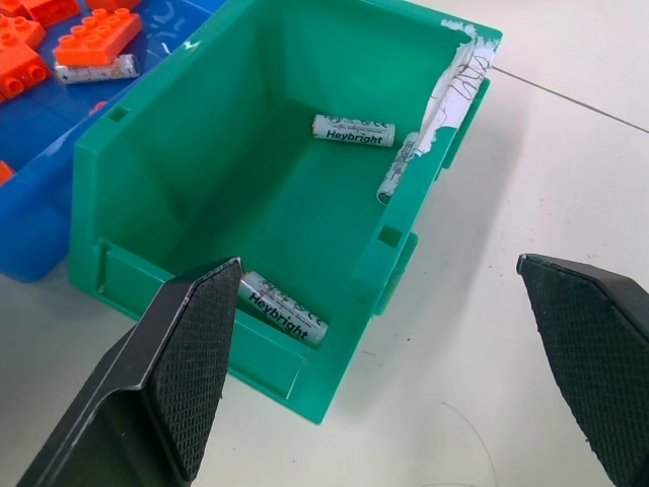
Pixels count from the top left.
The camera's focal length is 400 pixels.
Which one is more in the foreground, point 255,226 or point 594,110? Point 255,226
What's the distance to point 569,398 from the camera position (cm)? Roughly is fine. Around 8 cm
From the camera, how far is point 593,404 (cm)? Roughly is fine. Around 7 cm
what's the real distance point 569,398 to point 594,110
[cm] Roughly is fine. Around 29 cm
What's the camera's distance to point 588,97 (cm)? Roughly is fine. Around 30 cm
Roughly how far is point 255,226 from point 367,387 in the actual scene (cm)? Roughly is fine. Around 10 cm
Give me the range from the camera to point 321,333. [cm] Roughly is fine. Around 18 cm
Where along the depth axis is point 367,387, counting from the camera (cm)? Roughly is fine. Around 18 cm
